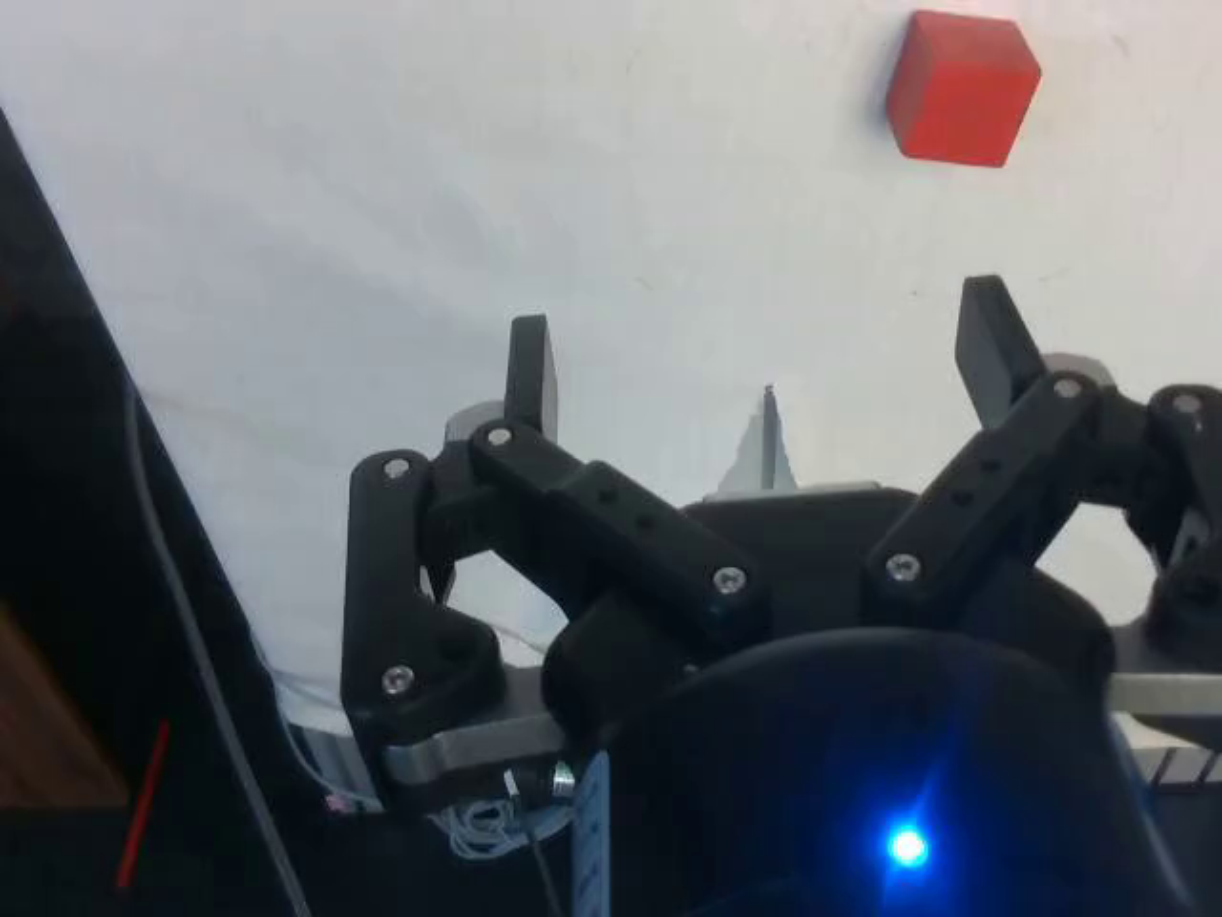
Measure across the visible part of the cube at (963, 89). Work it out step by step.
Physical span ~ 6.8 cm
Endpoints: (889, 80), (1031, 98)
Span in the image = sqrt((1031 - 889)**2 + (98 - 80)**2) = 143 px
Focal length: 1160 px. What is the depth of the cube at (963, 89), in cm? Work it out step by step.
Distance = focal length * physical span / span in the image = 1160 * 6.8 / 143 = 55.2 cm
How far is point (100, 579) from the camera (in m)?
1.042
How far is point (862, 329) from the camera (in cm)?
67.0
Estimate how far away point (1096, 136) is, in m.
0.583
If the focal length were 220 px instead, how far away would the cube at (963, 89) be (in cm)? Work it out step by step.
Distance = focal length * physical span / span in the image = 220 * 6.8 / 143 = 10.5 cm
